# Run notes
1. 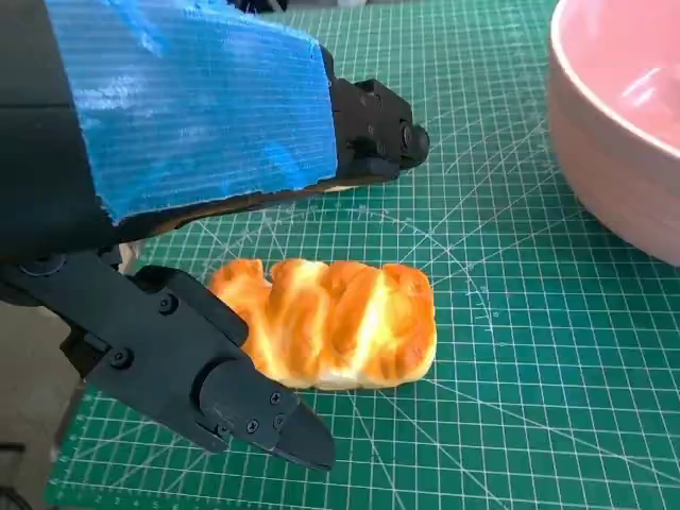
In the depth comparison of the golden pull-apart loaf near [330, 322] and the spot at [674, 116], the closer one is the golden pull-apart loaf near [330, 322].
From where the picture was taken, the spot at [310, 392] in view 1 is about 20.5 centimetres away.
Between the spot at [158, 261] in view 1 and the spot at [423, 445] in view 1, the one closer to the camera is the spot at [423, 445] in view 1.
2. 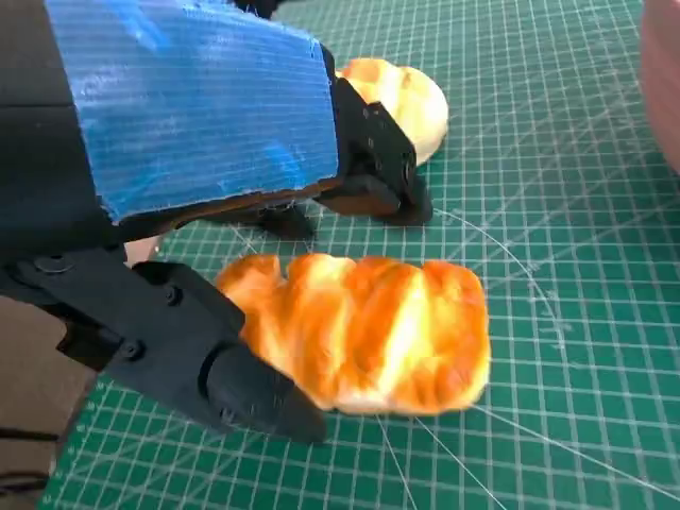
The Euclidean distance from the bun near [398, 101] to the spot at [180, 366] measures 17.6 centimetres.
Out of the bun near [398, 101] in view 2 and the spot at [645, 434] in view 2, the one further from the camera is the bun near [398, 101] in view 2.
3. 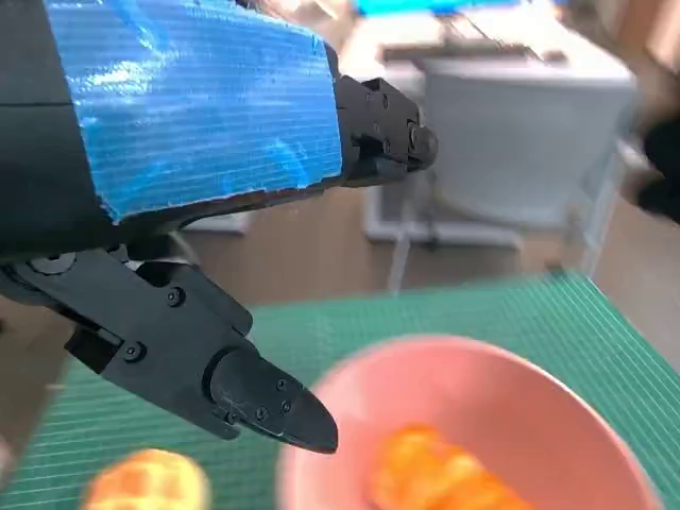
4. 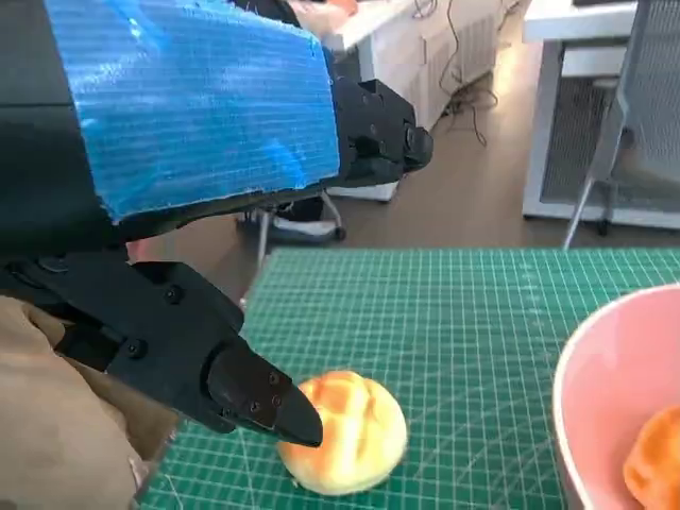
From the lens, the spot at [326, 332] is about 36.0 centimetres away.
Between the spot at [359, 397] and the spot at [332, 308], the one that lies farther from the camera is the spot at [332, 308].
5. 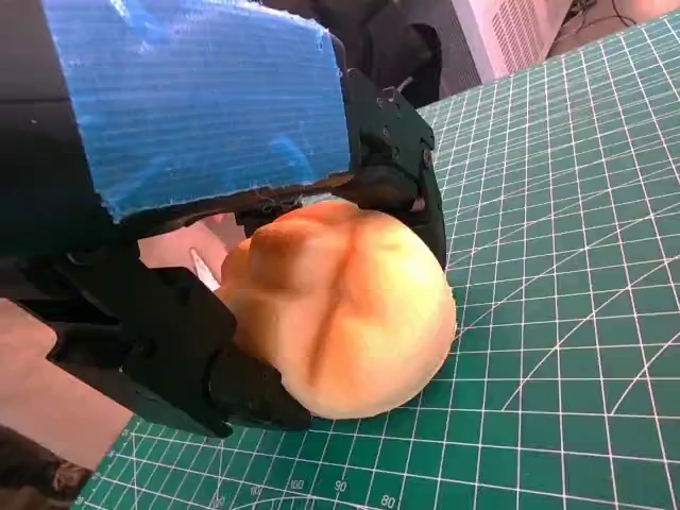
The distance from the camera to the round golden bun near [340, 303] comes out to 10.8 centimetres.
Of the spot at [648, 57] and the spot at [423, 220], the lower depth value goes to the spot at [423, 220].
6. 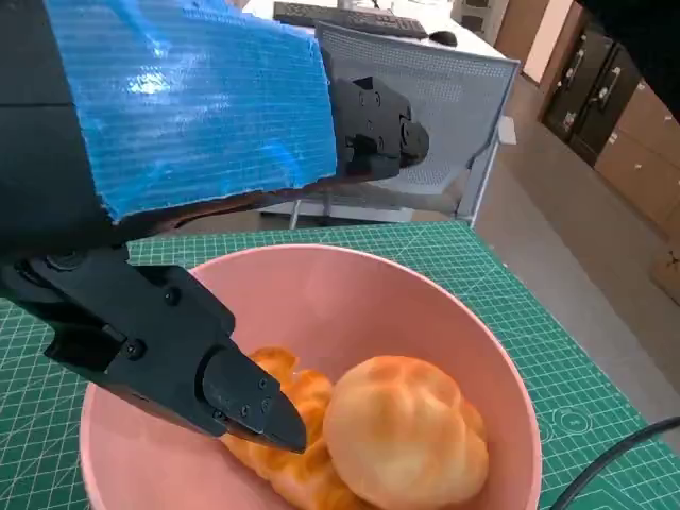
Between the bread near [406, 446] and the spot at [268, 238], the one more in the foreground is the bread near [406, 446].
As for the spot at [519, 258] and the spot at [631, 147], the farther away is the spot at [631, 147].
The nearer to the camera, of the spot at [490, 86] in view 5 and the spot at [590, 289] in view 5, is the spot at [590, 289] in view 5.
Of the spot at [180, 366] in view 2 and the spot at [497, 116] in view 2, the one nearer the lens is the spot at [180, 366] in view 2.
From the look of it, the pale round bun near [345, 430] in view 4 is 23.5 centimetres from the camera.
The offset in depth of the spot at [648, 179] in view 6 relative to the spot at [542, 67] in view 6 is -98.9 centimetres.
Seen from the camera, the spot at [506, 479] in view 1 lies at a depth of 17.4 centimetres.
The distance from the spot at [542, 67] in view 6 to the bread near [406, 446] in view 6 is 361.1 centimetres.
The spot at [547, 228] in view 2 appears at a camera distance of 19.7 centimetres.
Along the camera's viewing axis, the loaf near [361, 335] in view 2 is 14.1 centimetres out.
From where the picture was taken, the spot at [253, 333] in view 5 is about 10.8 centimetres away.
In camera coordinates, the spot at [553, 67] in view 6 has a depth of 293.7 centimetres.
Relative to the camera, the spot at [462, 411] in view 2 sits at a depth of 16.0 centimetres.
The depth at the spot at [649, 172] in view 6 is 209.8 centimetres.
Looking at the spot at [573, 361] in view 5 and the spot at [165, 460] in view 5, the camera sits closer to the spot at [573, 361] in view 5.
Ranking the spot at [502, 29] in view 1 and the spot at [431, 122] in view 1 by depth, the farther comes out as the spot at [502, 29] in view 1.
